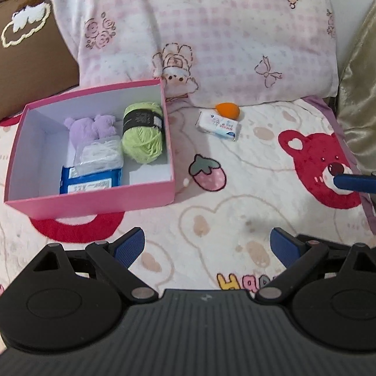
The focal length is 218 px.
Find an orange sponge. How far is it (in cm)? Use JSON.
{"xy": [227, 110], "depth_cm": 45.7}
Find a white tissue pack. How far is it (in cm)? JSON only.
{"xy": [218, 126], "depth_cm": 44.6}
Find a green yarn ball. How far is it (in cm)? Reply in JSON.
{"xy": [143, 137], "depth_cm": 35.6}
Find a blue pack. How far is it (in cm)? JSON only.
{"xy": [89, 183], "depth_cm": 36.0}
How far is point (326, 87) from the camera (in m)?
0.500
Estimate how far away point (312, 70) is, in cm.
45.2
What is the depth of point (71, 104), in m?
0.352
